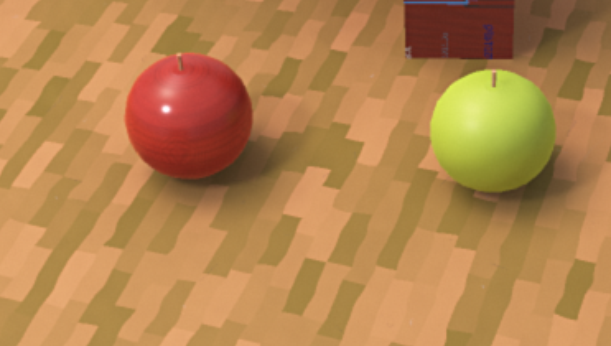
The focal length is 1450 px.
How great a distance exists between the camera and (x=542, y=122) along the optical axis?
785mm

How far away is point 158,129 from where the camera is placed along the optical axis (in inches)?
31.61

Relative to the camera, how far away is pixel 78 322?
76.7 cm

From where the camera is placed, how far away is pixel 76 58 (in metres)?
0.94

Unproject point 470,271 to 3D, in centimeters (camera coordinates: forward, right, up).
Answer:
(77.4, 8.8, -5.2)

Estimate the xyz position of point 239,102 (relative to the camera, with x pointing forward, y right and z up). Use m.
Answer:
(0.816, -0.037, 0.039)

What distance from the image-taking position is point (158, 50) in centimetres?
94.3

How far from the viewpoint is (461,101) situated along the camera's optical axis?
2.583 feet

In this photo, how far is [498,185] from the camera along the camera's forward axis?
0.79m

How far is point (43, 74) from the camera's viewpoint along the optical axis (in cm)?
93.2

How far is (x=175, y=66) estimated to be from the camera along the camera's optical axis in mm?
815
